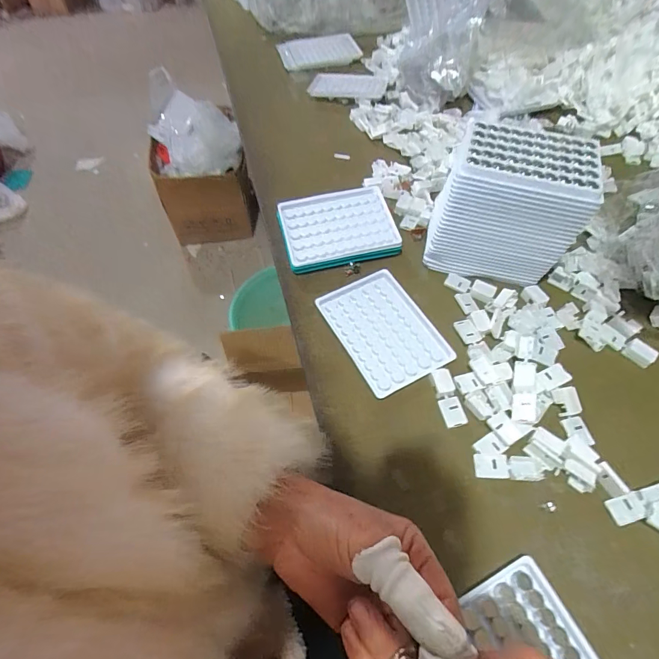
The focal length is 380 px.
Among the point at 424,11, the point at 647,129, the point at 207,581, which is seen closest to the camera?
the point at 207,581

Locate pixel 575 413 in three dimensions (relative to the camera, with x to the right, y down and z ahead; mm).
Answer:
(224, 76, 345)

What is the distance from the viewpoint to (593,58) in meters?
0.646

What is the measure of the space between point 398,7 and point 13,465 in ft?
3.399

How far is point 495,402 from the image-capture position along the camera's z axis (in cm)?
35.1

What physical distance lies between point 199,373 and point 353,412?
0.141 metres

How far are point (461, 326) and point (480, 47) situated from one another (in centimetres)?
54.5

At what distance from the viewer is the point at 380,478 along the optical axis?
0.323 meters

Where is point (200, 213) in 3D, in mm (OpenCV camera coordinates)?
(-440, -395, 1293)

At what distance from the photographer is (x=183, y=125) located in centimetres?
124.2

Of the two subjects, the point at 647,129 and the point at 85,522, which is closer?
the point at 85,522

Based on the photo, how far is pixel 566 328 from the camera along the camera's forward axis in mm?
405

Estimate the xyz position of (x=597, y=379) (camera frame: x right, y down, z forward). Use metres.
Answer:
(0.266, 0.049, 0.376)

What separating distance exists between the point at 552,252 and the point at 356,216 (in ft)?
0.708

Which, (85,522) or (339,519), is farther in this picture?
(339,519)

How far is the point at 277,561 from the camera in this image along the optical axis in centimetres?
23.5

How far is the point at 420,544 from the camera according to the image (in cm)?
24.0

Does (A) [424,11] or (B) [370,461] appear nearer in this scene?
(B) [370,461]

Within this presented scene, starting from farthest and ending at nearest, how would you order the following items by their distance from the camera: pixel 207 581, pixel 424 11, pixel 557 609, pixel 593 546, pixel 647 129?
pixel 424 11 > pixel 647 129 > pixel 593 546 > pixel 557 609 > pixel 207 581

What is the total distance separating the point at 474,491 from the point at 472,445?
0.128ft

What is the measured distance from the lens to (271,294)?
4.002 ft

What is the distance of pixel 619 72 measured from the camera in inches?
24.68

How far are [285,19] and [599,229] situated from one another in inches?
27.60
